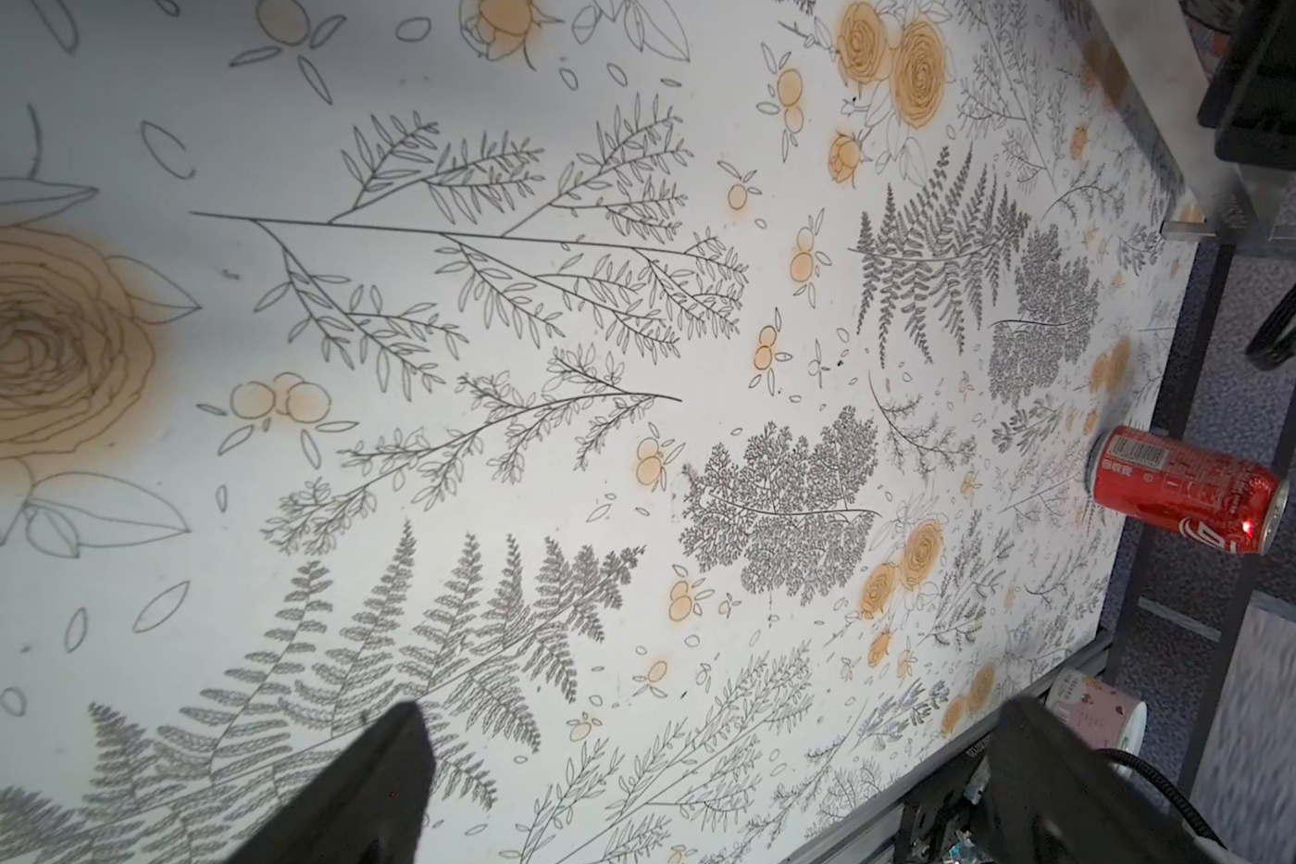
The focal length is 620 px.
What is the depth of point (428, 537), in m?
0.172
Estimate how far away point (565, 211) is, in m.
0.178
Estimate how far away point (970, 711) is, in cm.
46.3
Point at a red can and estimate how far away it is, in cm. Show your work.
Location: (1205, 494)
Opposite edges: (1172, 530), (1197, 447)
Span in pixels = √((1197 - 1172)² + (530 - 447)²) = 87 px
True span ≈ 6.1 cm
Depth = focal length × true span / span in pixels = 620 × 6.1 / 87 = 43.5 cm
